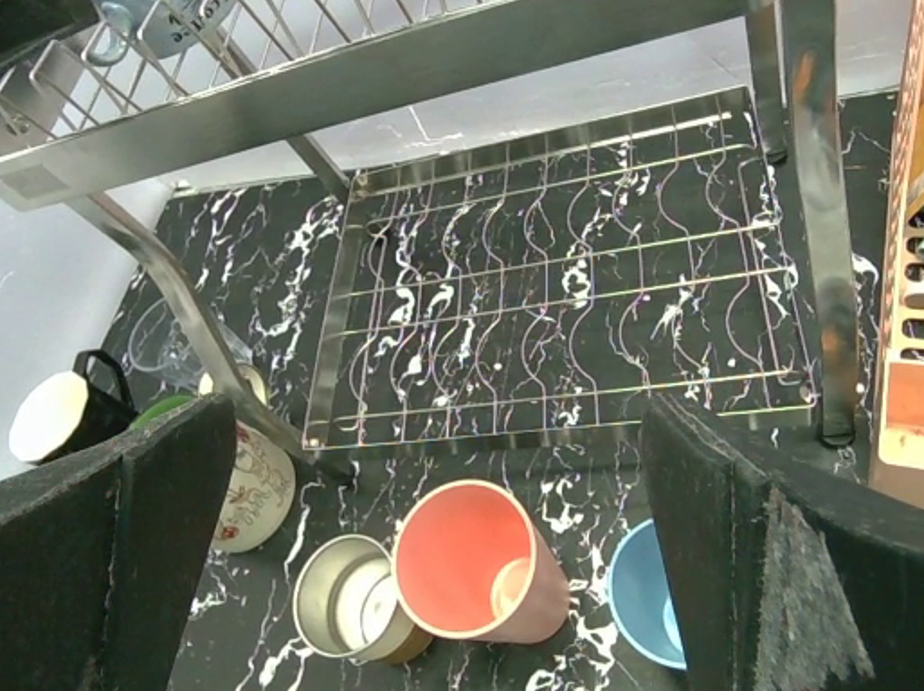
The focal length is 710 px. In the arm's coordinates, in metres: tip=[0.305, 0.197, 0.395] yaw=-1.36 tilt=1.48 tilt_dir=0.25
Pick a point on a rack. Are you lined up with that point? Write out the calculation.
Rack: pixel (577, 0)
Spot straight below the gripper: (694, 664)
Gap right in the picture: about 0.041 m, ignoring height (the point only appears left of the landing spot because of the viewpoint)
Gap up in the picture: about 0.146 m
Picture right, in the arm's axes = (cos(yaw), sin(yaw)) = (cos(-1.36), sin(-1.36)) = (0.209, -0.978)
Picture up, in the arm's axes = (-sin(yaw), cos(yaw)) = (0.978, 0.209)
Move = gap right * picture right + gap up * picture up = 0.041 * (0.209, -0.978) + 0.146 * (0.978, 0.209) = (0.151, -0.010) m
Goal = tip + move = (0.305, 0.197) + (0.151, -0.010) = (0.456, 0.187) m
Length of the move = sqrt(0.151^2 + (-0.010)^2) = 0.151 m
Lined up (within 0.02 m)? 0.151 >= 0.02, so no
